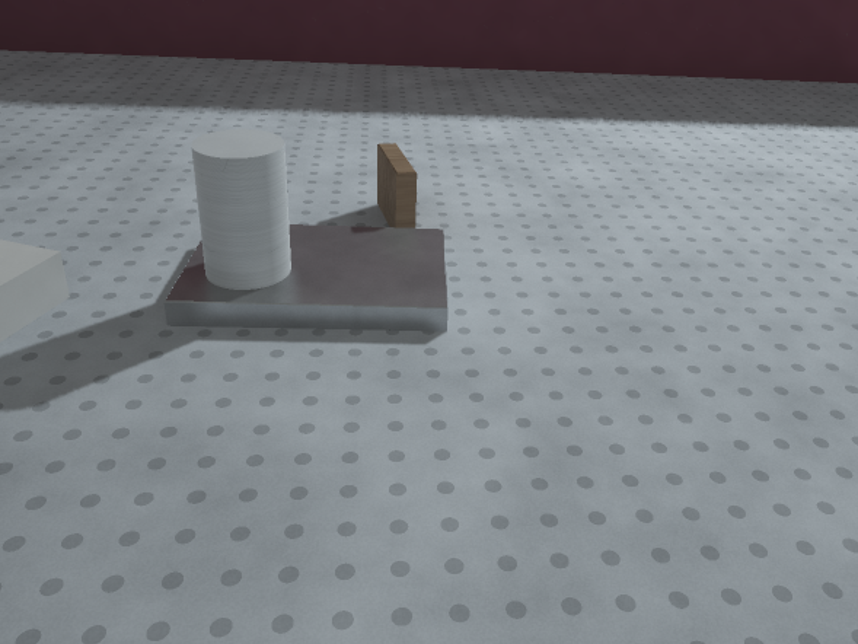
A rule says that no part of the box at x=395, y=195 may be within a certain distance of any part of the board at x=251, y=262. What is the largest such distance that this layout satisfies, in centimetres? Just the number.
1.2
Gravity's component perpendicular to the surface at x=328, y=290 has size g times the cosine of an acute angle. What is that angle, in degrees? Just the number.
0
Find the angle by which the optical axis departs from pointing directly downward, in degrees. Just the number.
58
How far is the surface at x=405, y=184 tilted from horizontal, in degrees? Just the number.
90
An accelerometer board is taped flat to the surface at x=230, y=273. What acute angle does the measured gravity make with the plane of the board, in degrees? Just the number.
0
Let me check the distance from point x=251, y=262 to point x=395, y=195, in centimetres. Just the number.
10.9
